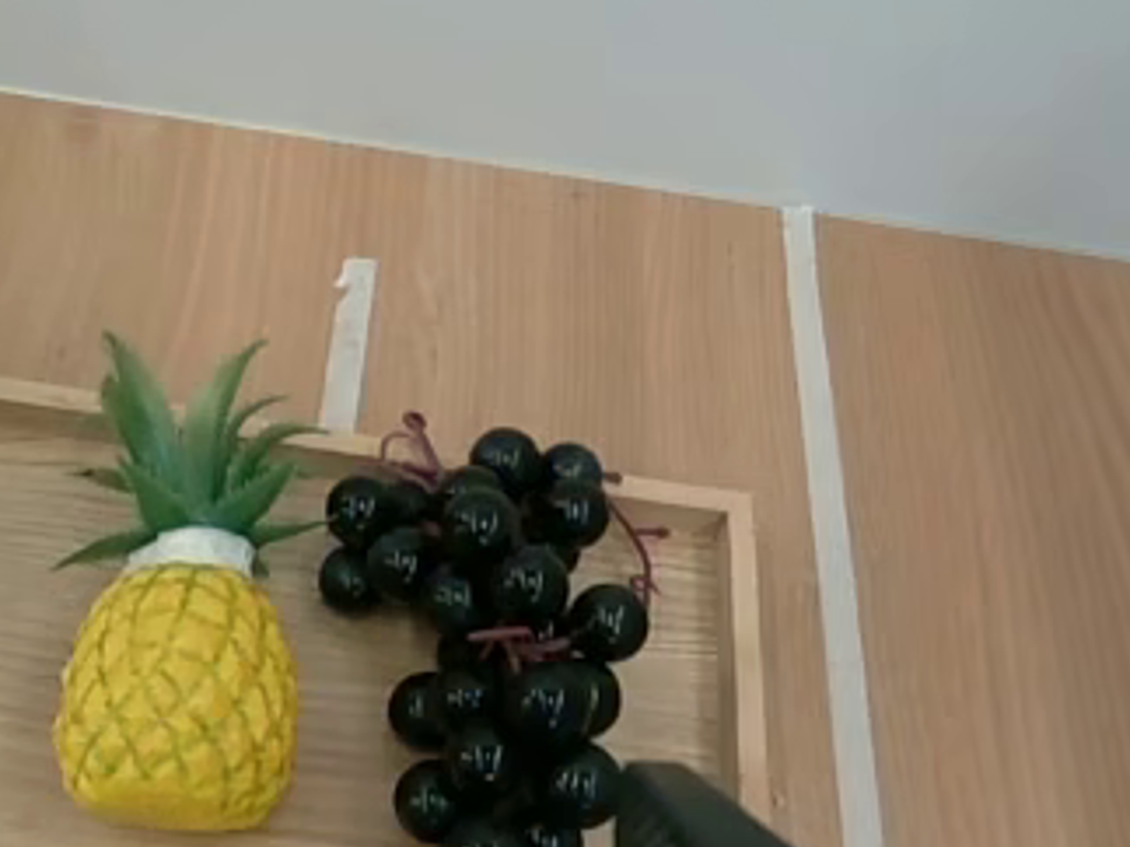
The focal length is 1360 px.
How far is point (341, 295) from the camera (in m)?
0.476
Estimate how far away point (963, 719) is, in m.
0.409
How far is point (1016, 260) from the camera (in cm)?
52.2
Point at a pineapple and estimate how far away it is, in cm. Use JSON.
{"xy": [176, 726], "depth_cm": 31.4}
